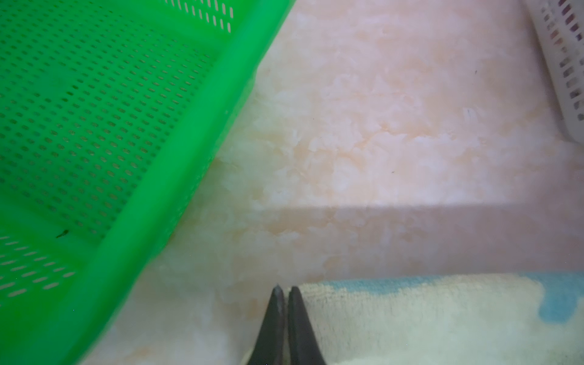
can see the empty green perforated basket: Yep.
